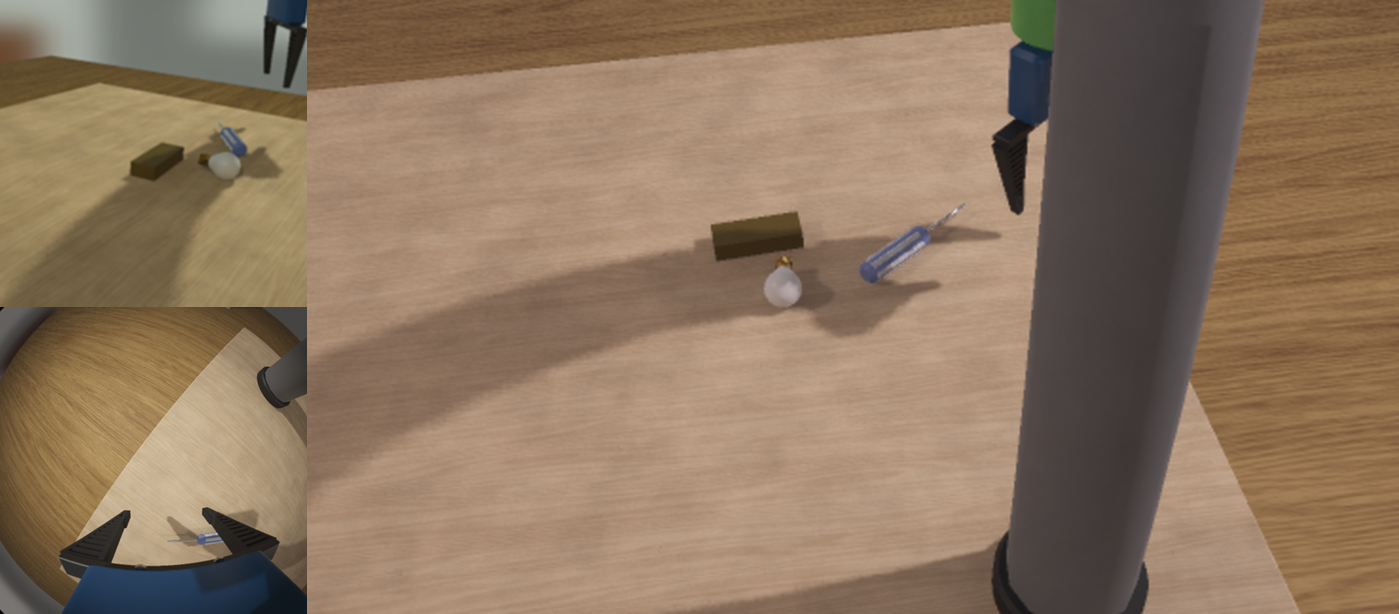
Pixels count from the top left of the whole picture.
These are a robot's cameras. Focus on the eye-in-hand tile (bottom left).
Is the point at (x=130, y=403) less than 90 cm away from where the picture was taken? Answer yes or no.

No.

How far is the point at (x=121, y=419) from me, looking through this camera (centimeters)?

Looks like 109.6 cm.

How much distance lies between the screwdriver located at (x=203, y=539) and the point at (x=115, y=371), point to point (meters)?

~1.427 m

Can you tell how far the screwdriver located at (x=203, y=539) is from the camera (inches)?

Around 6.8 in.

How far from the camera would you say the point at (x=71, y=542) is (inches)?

Around 46.9 in.

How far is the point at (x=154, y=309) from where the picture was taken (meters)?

It's roughly 1.013 m from the lens.

